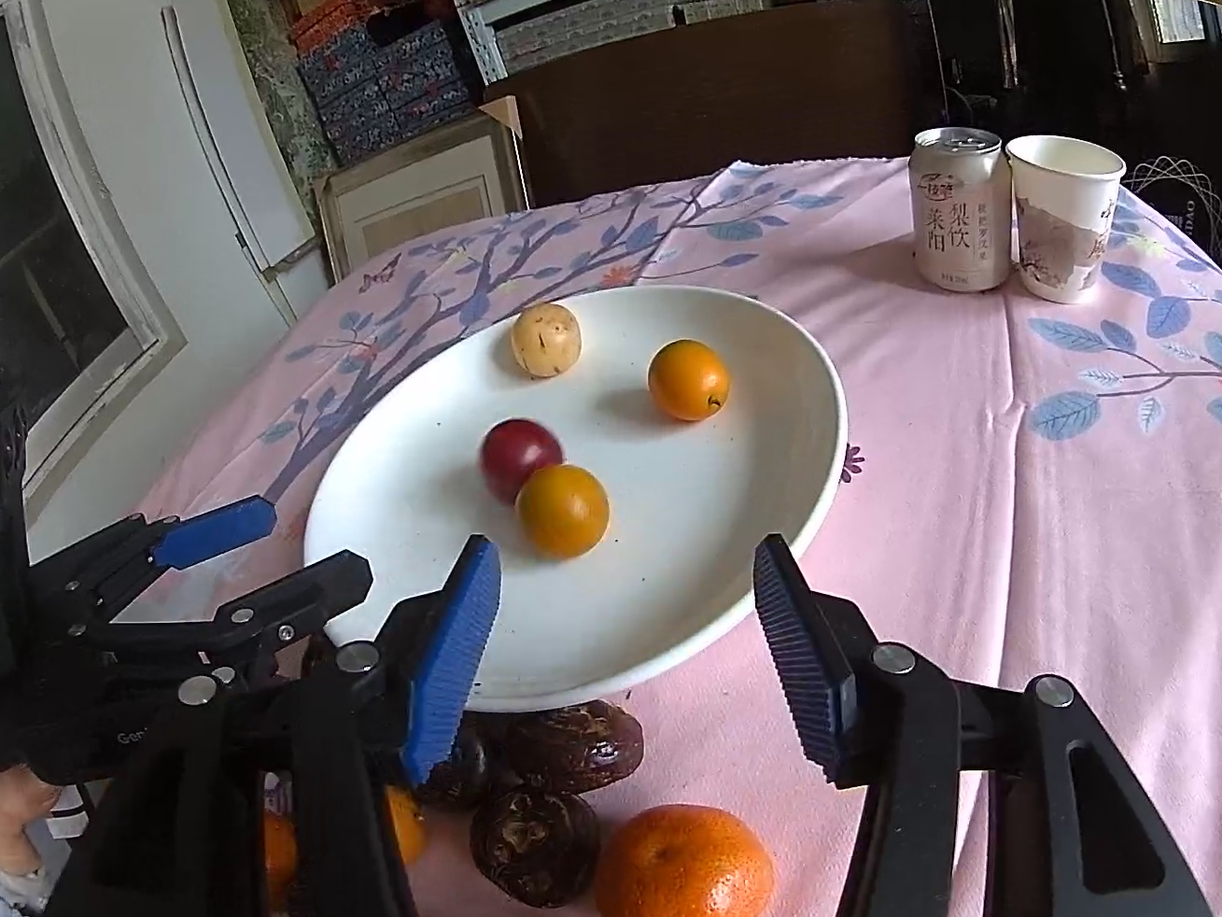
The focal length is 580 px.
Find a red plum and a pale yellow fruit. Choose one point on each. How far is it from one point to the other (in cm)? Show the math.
Red plum: at (516, 458), depth ≈ 24.6 cm
Pale yellow fruit: at (544, 341), depth ≈ 32.2 cm
Difference across the image ≈ 5.9 cm
Depth difference = 32.2 - 24.6 = 7.6 cm
Total distance = √(difference across the image² + depth difference²) = √(5.9² + 7.6²) = 9.6 cm
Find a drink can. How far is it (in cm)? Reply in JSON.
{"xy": [958, 207], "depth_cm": 27.0}
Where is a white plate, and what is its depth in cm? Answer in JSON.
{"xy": [748, 514], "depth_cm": 22.2}
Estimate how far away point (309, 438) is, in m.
0.388
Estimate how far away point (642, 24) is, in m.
0.992
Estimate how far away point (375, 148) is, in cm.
136.8
